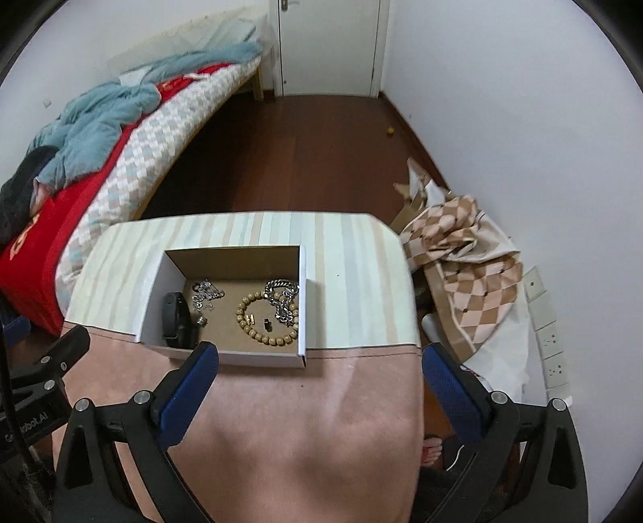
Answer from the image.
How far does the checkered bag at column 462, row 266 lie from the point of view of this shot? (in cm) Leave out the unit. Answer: 64.1
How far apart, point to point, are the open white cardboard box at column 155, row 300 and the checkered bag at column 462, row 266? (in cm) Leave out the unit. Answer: 73.0
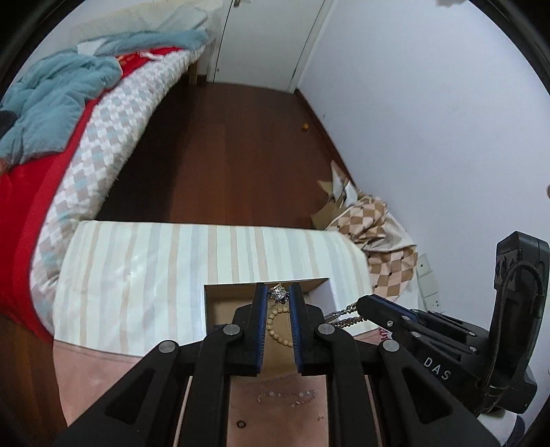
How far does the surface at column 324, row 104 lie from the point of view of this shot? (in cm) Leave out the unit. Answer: 145.0
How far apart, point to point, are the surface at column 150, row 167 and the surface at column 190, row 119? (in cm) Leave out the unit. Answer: 53.3
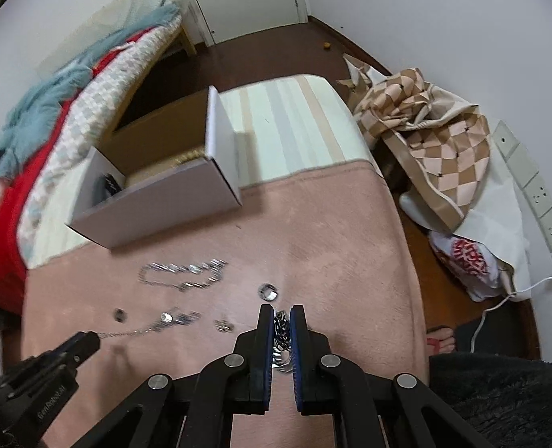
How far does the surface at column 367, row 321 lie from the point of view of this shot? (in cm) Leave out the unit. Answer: 16.4
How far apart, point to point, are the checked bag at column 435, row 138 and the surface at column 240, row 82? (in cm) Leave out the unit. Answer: 109.8
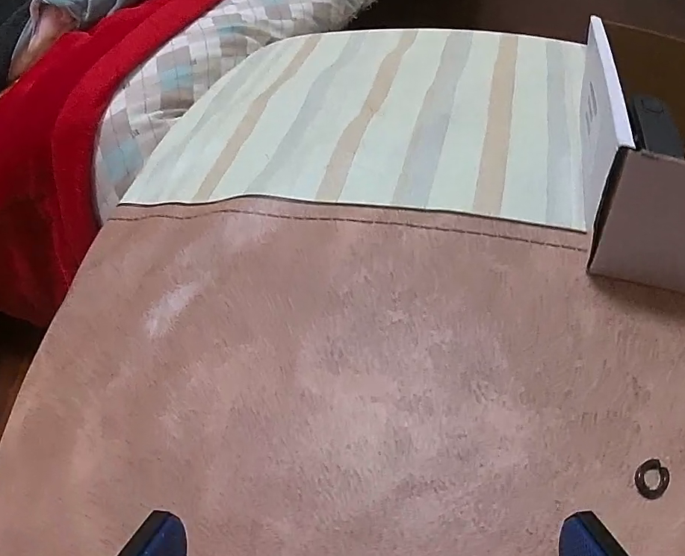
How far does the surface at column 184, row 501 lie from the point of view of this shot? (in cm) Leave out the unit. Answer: 15.9
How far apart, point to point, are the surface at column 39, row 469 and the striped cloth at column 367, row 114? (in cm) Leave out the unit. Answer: 27.5
